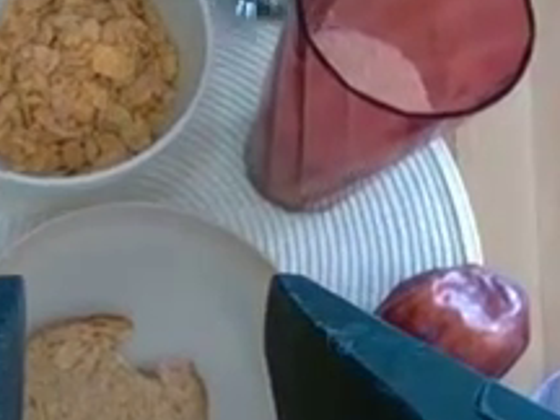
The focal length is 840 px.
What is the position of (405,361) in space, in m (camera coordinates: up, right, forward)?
(-0.014, 0.011, 0.086)

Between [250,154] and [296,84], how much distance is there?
0.11 metres

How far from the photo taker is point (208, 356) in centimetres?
42.5

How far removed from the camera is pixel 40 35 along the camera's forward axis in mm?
417

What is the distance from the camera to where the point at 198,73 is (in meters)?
0.40

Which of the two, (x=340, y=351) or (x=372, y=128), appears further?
(x=372, y=128)

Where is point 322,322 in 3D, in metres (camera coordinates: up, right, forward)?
(-0.012, 0.004, 0.094)

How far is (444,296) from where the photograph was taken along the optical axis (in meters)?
0.41

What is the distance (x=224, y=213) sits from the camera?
454mm

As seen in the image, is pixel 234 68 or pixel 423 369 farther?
pixel 234 68

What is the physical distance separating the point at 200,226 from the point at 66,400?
0.359ft

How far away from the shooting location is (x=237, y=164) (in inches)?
18.30

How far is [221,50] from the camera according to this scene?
1.588ft

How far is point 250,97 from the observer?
479 millimetres

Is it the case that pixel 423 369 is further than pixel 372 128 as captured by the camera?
No

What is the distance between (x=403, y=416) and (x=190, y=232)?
1.189 ft

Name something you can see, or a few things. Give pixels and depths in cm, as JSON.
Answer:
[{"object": "plate", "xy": [156, 317], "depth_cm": 42.4}, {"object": "toast slice", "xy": [97, 413], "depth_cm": 39.3}]
